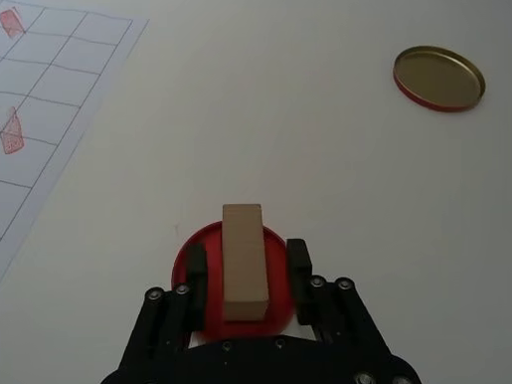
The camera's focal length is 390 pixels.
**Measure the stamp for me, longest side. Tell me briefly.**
I'd guess 1.9 inches.

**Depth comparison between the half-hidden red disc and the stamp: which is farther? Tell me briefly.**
That's the half-hidden red disc.

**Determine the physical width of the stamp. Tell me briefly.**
About 0.7 inches, judging by the image.

